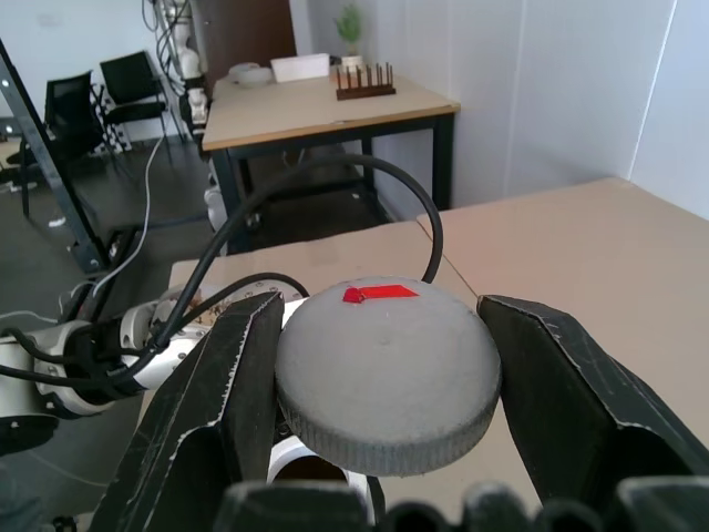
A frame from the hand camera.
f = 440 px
camera depth of the wooden rack @ (366, 81) (centimeters):
142
camera depth of the surface at (432, 371) (centimeters):
8
camera depth of the surface at (666, 114) (centimeters):
70
camera depth of the surface at (394, 321) (centimeters):
9
camera depth of the surface at (476, 330) (centimeters):
9
camera depth of the surface at (194, 124) (centimeters):
147
the surface at (519, 71) range from camera (centimeters):
98
